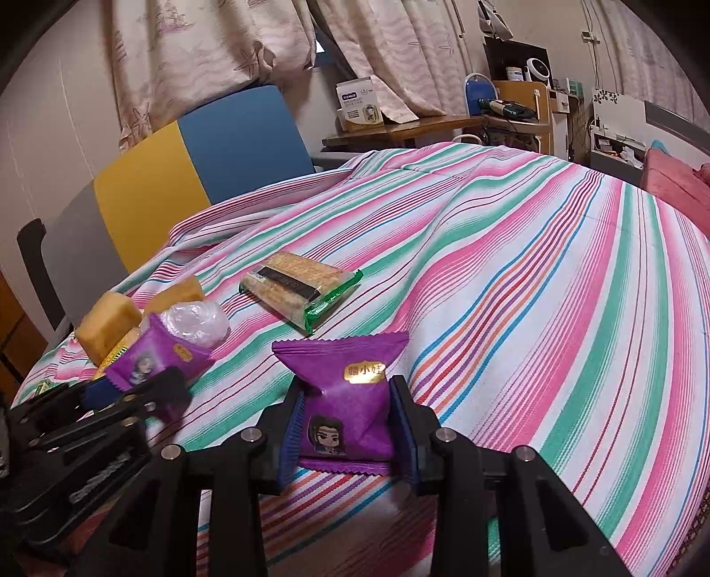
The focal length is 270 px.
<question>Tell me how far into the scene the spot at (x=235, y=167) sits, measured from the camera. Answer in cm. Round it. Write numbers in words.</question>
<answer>Seventy-four centimetres.</answer>
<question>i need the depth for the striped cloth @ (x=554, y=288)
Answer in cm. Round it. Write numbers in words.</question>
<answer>Fourteen centimetres.</answer>
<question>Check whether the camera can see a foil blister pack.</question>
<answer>No.</answer>
